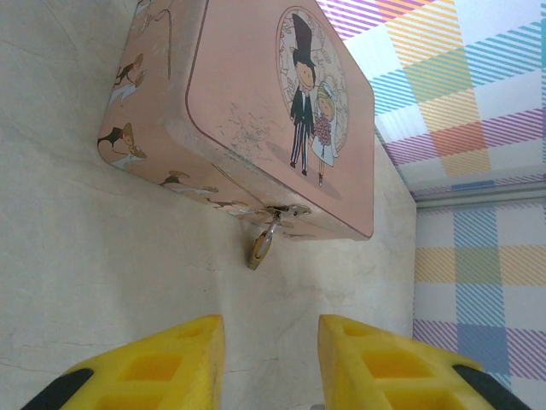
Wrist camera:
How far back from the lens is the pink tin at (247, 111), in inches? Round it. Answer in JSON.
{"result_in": 8}
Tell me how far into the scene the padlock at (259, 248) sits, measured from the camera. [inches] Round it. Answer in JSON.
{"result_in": 11}
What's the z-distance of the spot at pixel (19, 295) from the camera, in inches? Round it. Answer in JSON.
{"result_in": 7}
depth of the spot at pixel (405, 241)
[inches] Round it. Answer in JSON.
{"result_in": 29}
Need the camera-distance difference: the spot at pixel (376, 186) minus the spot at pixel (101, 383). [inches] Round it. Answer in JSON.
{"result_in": 22}
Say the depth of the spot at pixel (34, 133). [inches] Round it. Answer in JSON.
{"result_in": 7}
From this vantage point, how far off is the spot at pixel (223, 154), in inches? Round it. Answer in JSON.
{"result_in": 7}
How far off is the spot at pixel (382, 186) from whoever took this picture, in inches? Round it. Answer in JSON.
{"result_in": 25}
